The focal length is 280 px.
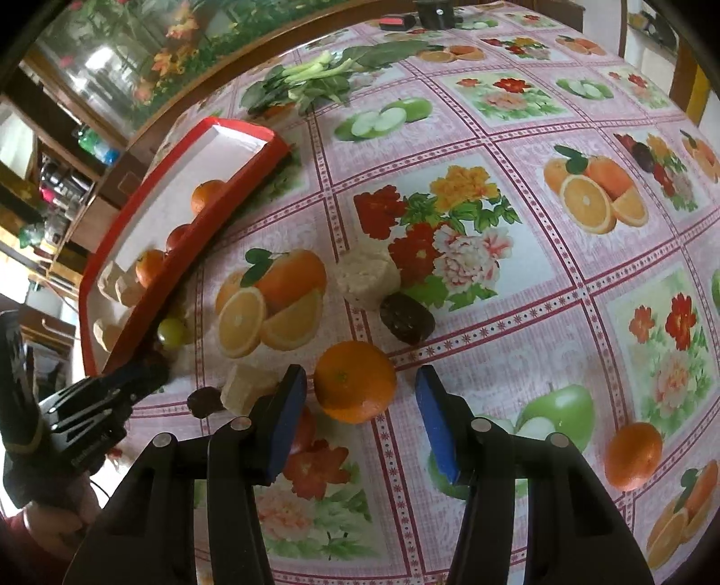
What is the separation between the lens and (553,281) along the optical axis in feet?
0.383

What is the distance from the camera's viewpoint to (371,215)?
16.4cm

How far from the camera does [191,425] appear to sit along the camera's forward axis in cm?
15.6

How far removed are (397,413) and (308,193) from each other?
0.512 feet

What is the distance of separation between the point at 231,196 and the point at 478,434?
0.207 metres

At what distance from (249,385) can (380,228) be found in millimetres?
113

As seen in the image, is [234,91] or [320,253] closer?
[320,253]

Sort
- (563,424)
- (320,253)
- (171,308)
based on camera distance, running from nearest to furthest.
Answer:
(563,424)
(320,253)
(171,308)

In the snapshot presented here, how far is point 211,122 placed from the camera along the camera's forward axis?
0.266 metres

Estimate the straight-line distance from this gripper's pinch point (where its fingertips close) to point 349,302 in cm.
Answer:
3.8

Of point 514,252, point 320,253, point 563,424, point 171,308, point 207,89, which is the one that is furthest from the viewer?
point 207,89

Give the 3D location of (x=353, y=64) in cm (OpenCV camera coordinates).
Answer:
(-0.5, -26.1, 22.4)

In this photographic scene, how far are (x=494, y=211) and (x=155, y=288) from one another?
23.9cm

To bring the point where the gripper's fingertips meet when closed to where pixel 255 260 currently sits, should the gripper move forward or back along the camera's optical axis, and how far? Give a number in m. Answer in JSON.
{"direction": "forward", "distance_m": 0.053}

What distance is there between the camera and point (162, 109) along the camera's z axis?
2.424 ft

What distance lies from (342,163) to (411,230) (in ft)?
0.271

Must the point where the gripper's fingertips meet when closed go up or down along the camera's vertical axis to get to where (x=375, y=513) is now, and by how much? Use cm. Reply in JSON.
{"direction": "down", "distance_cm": 6.8}

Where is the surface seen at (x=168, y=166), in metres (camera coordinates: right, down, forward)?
(-0.248, -0.175, 0.267)

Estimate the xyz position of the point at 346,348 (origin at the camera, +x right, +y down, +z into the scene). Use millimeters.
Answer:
(-5, 20, 113)

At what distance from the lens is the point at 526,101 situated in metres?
0.160

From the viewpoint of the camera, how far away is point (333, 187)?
0.182 metres

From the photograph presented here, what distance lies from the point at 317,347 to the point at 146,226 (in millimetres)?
284

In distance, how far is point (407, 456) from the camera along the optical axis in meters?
0.113

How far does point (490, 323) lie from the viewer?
0.400 feet

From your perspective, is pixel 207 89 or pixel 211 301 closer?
pixel 211 301

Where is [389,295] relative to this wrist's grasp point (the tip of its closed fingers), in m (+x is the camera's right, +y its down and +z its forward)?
(0.014, -0.039, 0.002)
